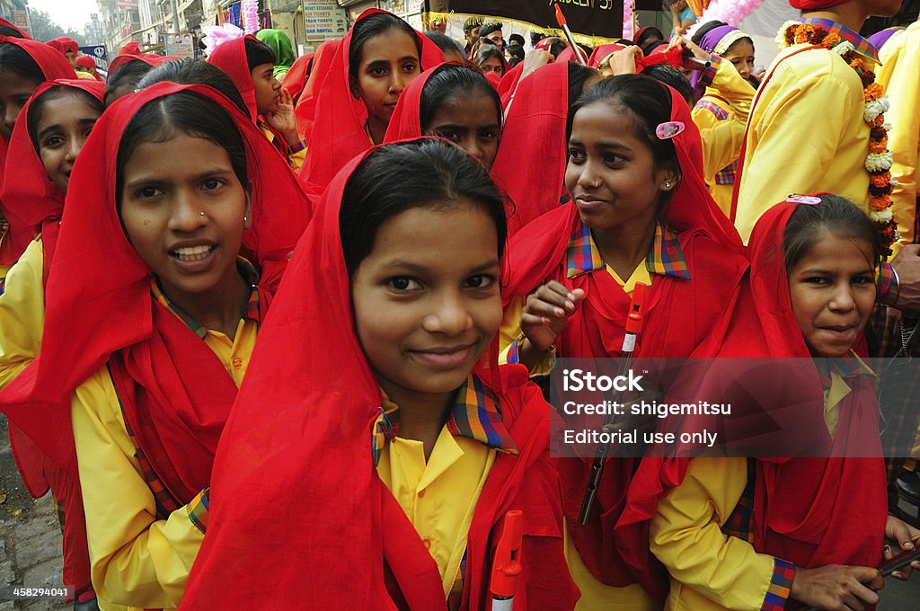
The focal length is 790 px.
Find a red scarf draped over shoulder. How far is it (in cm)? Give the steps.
Position in the image: (659, 330)
Opposite edges: (597, 576), (671, 90)
Span in pixels = √((671 − 597)² + (576 − 90)²) = 492 px
Physical span ≈ 71.1 cm
Depth = focal length × physical span ÷ span in pixels = 790 × 71.1 ÷ 492 = 114.2 cm
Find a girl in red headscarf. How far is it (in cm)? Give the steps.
Position in the image: (363, 91)
Opposite edges: (306, 187), (404, 22)
Span in pixels = √((404 − 306)² + (187 − 22)²) = 192 px
Physical span ≈ 41.8 cm
Depth = focal length × physical span ÷ span in pixels = 790 × 41.8 ÷ 192 = 172.0 cm
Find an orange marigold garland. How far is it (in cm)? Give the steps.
Position in the image: (869, 115)
Opposite edges: (820, 27), (897, 236)
Span in pixels = √((897 − 820)² + (236 − 27)²) = 223 px
Physical span ≈ 37.5 cm
Depth = focal length × physical span ÷ span in pixels = 790 × 37.5 ÷ 223 = 132.8 cm
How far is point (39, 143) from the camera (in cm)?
139.5
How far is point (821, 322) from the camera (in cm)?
101.5
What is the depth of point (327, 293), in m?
0.837
